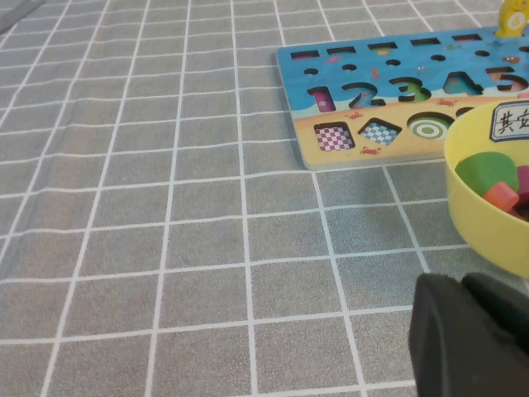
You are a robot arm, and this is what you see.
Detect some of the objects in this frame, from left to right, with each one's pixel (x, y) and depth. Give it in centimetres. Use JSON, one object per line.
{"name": "blue number puzzle board", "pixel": [387, 99], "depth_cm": 38.4}
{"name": "green toy block", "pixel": [481, 171], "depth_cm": 28.2}
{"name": "yellow bowl", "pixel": [499, 236], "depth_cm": 23.9}
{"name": "red toy block", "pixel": [500, 195], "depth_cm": 26.3}

